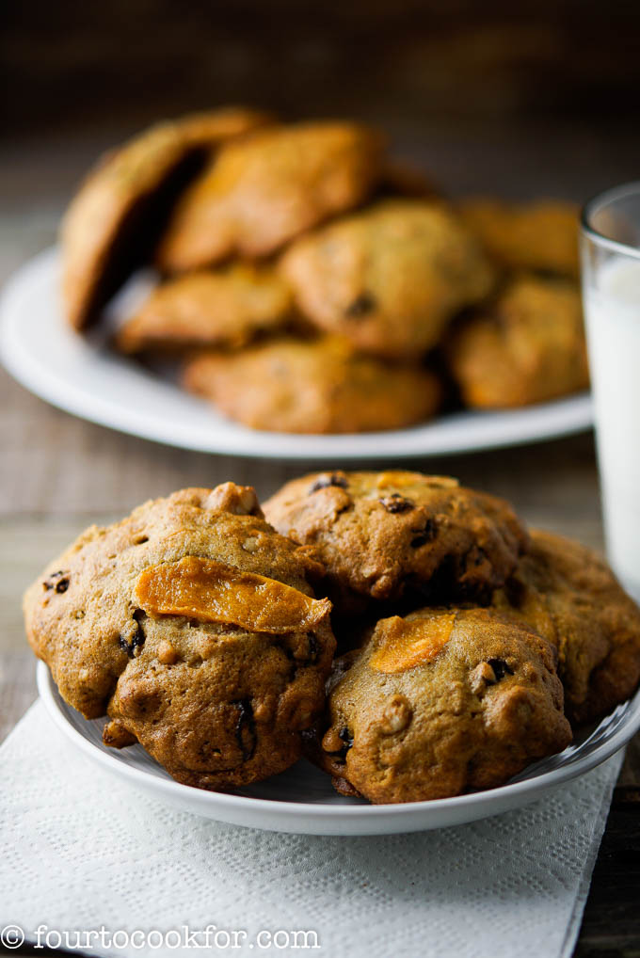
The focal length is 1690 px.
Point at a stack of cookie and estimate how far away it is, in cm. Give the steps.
Location: (323, 278)
Endpoints: (70, 216), (584, 339)
Size in pixels = √((584 - 70)² + (339 - 216)²) = 529 px
True size ≈ 20.0 cm
Distance = focal length · true size / size in pixels = 1690 · 20.0 / 529 = 63.9 cm
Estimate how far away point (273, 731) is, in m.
0.41
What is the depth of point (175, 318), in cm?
63.7
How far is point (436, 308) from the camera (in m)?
0.62
